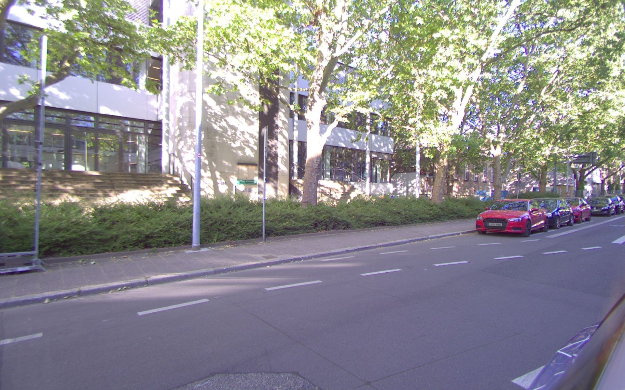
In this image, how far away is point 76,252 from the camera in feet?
22.0

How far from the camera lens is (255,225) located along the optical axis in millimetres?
9430

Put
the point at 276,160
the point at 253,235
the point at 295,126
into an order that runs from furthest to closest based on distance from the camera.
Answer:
the point at 295,126, the point at 276,160, the point at 253,235

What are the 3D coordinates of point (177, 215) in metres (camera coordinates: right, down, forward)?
(-3.49, 0.64, 8.60)

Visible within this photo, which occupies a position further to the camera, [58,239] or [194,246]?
[194,246]

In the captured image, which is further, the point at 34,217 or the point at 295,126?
the point at 295,126

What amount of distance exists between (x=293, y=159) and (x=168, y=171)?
8.06 metres

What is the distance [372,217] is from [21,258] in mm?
10269

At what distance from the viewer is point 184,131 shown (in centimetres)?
1651

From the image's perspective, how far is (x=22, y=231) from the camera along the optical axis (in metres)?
6.18

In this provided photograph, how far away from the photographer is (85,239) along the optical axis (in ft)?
22.4

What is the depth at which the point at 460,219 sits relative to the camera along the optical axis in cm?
1719

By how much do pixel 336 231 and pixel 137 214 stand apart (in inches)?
243

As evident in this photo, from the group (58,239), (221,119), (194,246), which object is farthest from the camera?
(221,119)

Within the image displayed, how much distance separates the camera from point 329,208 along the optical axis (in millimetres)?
11592

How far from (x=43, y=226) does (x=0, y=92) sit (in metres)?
13.6

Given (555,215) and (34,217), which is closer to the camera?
(34,217)

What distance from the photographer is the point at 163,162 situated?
16.2 m

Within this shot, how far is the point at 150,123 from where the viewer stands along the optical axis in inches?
932

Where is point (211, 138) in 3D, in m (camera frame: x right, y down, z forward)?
(-5.02, -2.61, 16.75)

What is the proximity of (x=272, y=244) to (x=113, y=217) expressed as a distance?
395cm

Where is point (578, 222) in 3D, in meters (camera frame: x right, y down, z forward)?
(15.16, 1.66, 18.11)

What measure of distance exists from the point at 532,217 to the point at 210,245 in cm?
1181
